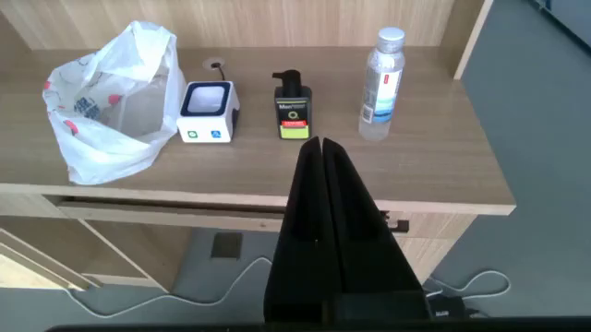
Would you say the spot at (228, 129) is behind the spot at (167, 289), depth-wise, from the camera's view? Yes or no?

No.

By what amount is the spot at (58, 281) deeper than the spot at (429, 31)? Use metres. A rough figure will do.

0.34 m.

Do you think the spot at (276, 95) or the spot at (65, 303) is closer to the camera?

The spot at (276, 95).

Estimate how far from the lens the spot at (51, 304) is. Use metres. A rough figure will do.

1.04 m.

